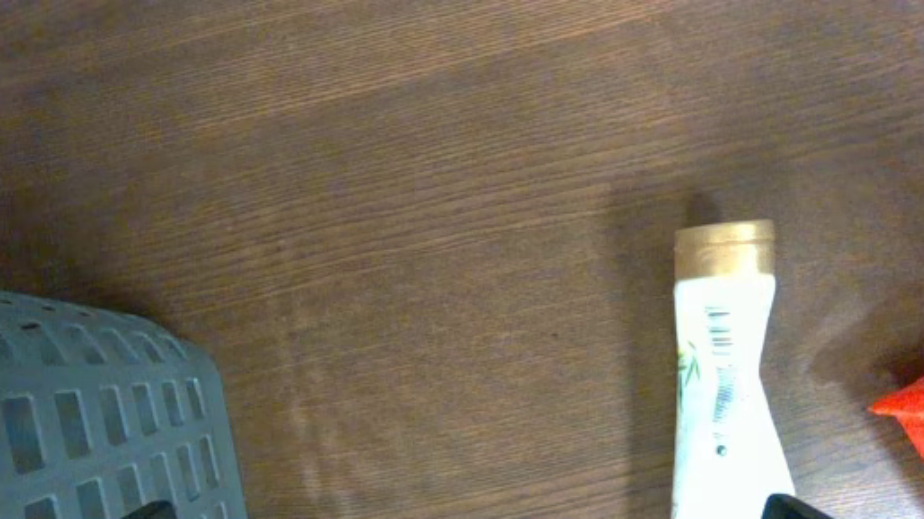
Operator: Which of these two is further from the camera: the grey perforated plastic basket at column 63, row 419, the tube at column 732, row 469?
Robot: The tube is farther.
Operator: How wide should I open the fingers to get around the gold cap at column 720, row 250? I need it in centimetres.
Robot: 2.6 centimetres or so.
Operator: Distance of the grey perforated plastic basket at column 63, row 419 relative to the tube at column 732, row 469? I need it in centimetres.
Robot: It comes to 29.9 centimetres.
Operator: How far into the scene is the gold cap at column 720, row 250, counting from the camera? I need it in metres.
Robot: Roughly 0.293 metres from the viewpoint.
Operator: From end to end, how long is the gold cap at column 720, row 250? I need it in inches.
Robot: It's about 1.8 inches long.
